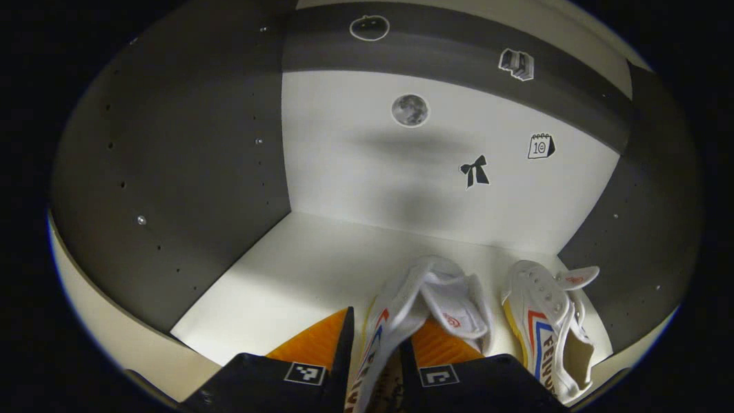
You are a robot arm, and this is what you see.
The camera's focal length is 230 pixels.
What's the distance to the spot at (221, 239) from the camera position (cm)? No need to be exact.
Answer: 20 cm
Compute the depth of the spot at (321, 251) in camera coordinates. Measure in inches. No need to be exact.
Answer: 11 in
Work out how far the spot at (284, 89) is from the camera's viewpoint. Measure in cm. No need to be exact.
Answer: 23 cm
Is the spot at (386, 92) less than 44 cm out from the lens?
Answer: yep
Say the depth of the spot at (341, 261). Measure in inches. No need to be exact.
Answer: 10 in
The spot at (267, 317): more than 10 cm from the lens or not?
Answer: yep
